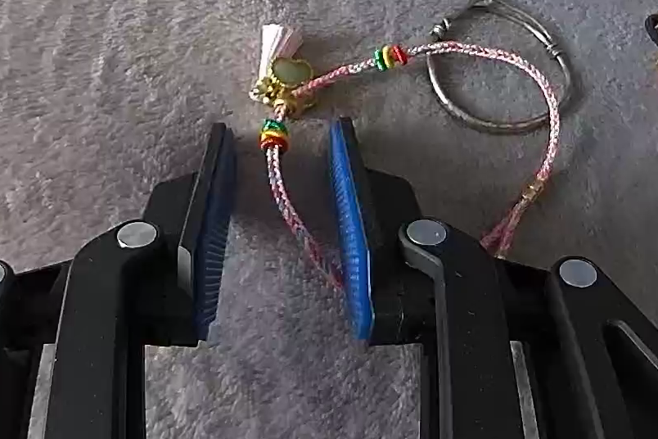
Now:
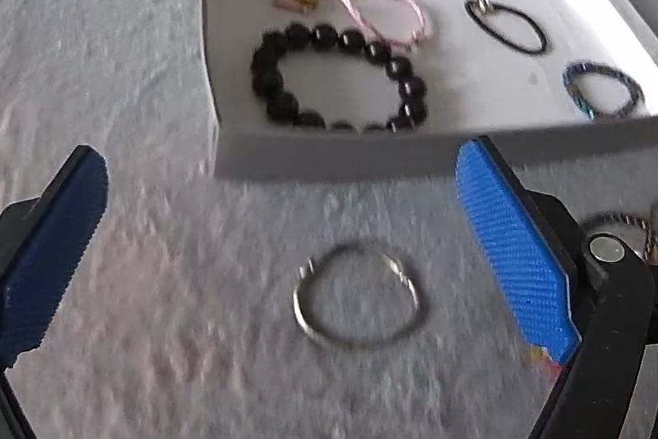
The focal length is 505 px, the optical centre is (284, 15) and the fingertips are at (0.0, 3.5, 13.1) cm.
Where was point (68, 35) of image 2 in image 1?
out of view
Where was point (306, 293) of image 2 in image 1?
[441, 61]
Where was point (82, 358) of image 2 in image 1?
[154, 145]
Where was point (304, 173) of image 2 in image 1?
out of view
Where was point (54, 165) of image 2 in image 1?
out of view
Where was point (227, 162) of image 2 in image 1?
out of view
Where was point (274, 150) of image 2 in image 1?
out of view
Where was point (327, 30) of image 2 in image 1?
out of view
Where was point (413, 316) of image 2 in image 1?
[565, 96]
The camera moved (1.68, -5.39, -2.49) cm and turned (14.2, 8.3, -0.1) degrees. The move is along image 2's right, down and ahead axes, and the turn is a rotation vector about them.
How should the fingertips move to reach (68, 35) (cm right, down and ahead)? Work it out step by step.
In image 1: out of view, so can't triangulate
Estimated depth ≈ 23.5 cm
Right of the camera ≈ -10.7 cm
Down from the camera ≈ 1.0 cm
Offset = (right, down, depth) - fingertips = (-10.7, 1.0, 23.5) - (0.0, 3.5, 13.1) = (-10.7, -2.5, 10.4) cm
Between the fingers? no
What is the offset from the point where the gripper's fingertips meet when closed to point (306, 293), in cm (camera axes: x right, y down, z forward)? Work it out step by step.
In image 1: (441, 61)
Lens distortion: too large to triangulate
Estimated depth ≈ 16.3 cm
Right of the camera ≈ 0.8 cm
Down from the camera ≈ 10.1 cm
Offset = (right, down, depth) - fingertips = (0.8, 10.1, 16.3) - (0.0, 3.5, 13.1) = (0.8, 6.6, 3.2) cm
Between the fingers? no
